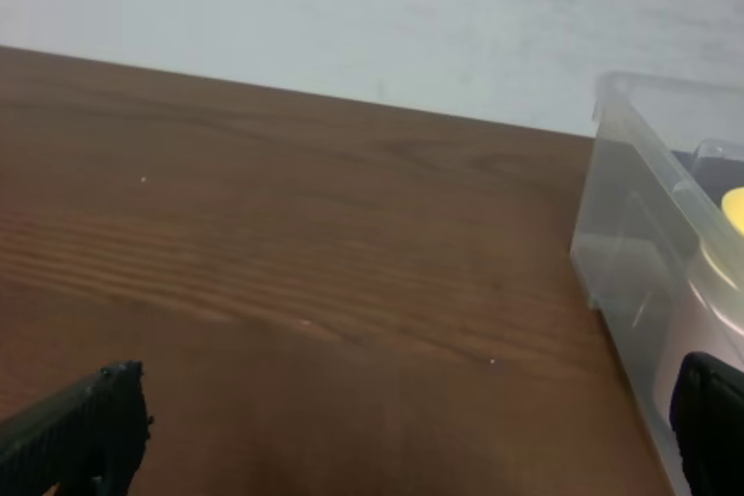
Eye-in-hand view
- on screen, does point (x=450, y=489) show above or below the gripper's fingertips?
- below
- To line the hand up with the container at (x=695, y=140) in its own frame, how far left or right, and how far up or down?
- right by 0.207 metres; down by 0.065 metres
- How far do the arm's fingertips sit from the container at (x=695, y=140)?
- 0.362 metres
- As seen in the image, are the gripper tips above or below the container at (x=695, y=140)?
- below
